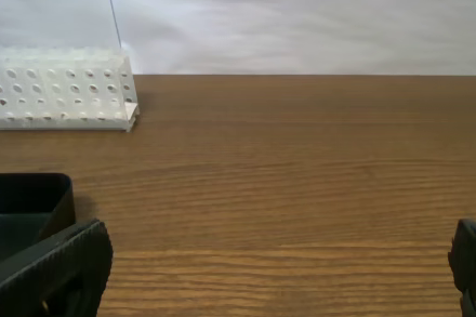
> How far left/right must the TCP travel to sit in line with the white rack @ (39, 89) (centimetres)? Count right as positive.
-31.3
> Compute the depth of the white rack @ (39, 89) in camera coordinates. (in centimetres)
42.5
